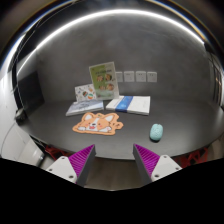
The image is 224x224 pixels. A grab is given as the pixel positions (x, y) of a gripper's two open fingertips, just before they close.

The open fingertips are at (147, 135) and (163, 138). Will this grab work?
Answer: Yes

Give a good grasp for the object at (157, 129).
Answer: [[148, 131], [163, 134]]

